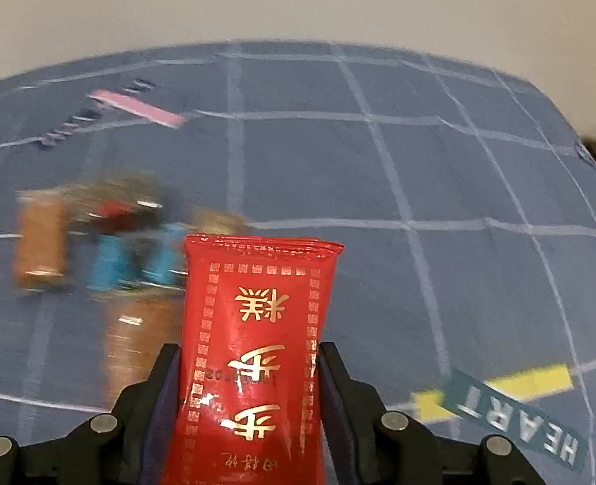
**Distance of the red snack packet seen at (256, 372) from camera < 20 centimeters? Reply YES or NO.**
YES

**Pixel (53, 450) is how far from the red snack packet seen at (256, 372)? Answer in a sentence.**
The Euclidean distance from the red snack packet seen at (256, 372) to pixel (53, 450) measures 0.066 meters.

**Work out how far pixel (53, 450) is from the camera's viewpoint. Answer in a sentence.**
The camera is separated from pixel (53, 450) by 0.060 meters.

